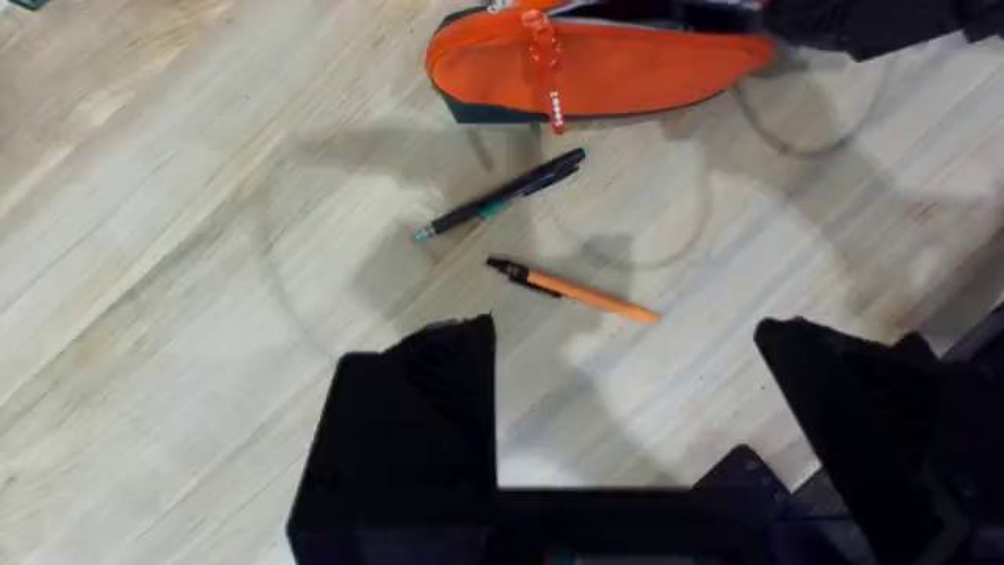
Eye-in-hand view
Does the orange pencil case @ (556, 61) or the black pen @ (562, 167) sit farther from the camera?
black pen
